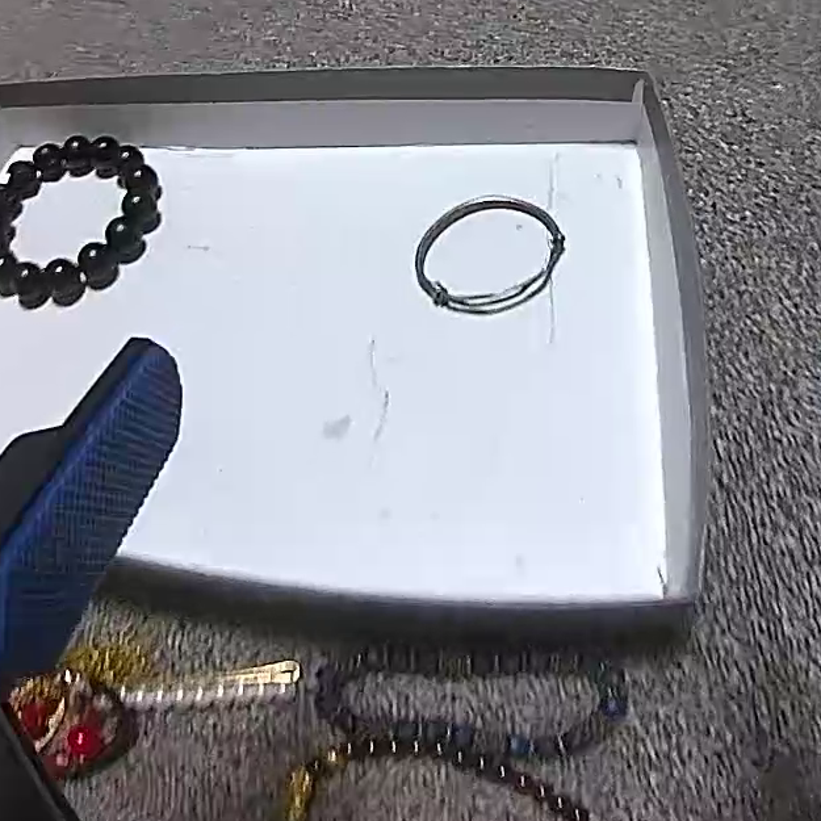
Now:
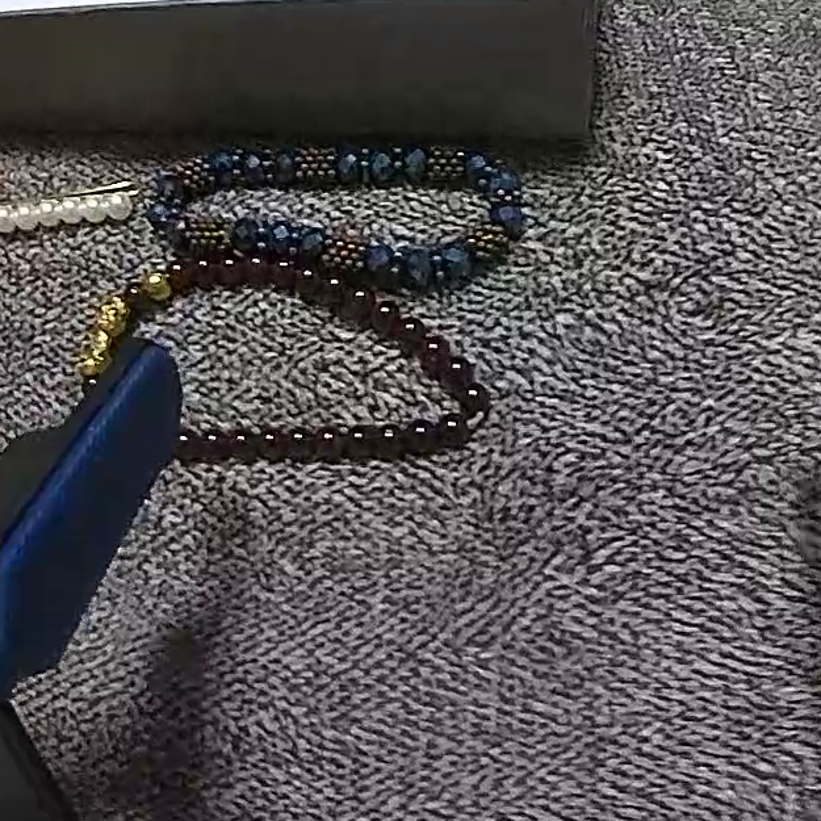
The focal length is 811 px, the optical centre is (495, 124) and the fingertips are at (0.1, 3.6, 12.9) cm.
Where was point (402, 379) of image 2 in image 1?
[536, 818]
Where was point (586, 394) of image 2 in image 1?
out of view
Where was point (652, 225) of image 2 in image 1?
[725, 707]
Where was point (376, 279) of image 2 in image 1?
[512, 755]
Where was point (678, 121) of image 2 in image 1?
[752, 612]
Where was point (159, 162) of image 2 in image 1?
[309, 641]
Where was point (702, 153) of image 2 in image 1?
[769, 644]
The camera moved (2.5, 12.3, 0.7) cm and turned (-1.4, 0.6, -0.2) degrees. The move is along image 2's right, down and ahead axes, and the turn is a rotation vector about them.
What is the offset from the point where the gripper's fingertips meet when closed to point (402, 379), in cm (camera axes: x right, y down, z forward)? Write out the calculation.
Match in image 1: (536, 818)
Lens distortion: too large to triangulate
Depth by eye ≈ 14.3 cm
Right of the camera ≈ -1.7 cm
Down from the camera ≈ 4.7 cm
From the fingertips = (right, down, depth) - fingertips = (-1.7, 4.7, 14.3) - (0.1, 3.6, 12.9) = (-1.8, 1.1, 1.4) cm
Would closing now pinch that exact spot? maybe
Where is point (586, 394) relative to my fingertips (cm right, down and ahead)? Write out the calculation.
Match in image 1: out of view, so can't triangulate
Depth by eye ≈ 13.8 cm
Right of the camera ≈ 1.6 cm
Down from the camera ≈ 4.8 cm
From the fingertips = (right, down, depth) - fingertips = (1.6, 4.8, 13.8) - (0.1, 3.6, 12.9) = (1.5, 1.2, 0.9) cm
Would closing now pinch that exact spot? maybe
